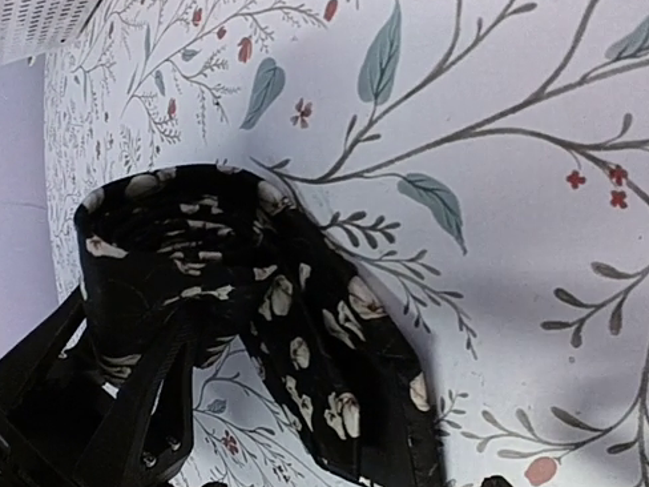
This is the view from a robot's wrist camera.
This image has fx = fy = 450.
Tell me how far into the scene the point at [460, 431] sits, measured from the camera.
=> About 0.118 meters from the camera.
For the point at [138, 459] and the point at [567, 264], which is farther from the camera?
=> My answer is the point at [138, 459].
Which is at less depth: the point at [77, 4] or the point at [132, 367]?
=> The point at [132, 367].
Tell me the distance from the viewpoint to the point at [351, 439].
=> About 0.137 meters from the camera.
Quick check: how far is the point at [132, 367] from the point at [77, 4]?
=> The distance is about 0.339 meters.
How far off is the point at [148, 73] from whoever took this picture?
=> Maybe 0.261 meters.
